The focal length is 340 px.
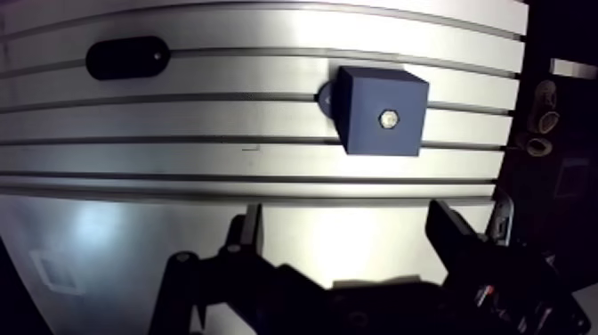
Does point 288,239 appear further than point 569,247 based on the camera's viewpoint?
No

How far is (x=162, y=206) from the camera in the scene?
16.05 inches

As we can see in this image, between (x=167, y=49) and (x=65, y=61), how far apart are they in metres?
0.140

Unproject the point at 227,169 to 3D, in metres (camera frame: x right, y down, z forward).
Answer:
(-0.069, -0.001, 0.402)

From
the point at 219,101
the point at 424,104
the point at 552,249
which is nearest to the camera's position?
the point at 424,104

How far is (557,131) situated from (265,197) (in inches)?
70.27

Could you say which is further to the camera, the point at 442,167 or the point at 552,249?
the point at 552,249

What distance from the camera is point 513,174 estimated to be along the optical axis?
1.491m

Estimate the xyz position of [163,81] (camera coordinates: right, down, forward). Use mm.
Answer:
(-136, -99, 353)

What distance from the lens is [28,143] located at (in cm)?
38.3

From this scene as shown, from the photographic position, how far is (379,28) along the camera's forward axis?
1.085ft

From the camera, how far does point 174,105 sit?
36.6cm

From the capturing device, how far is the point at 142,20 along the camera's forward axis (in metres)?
0.321

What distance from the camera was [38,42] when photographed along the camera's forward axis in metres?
0.321

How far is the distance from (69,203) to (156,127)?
7.11 inches

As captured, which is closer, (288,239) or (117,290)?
(288,239)

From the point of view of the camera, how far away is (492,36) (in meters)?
0.329

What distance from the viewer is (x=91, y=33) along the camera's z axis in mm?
323

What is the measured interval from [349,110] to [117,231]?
0.344 metres

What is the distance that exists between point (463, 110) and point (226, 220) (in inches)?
12.76

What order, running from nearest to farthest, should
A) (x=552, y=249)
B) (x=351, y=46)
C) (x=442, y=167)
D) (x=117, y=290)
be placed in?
(x=351, y=46), (x=442, y=167), (x=117, y=290), (x=552, y=249)

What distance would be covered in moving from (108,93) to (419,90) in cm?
33.8

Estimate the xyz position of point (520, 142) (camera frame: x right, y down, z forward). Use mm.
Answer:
(1123, -138, 1355)
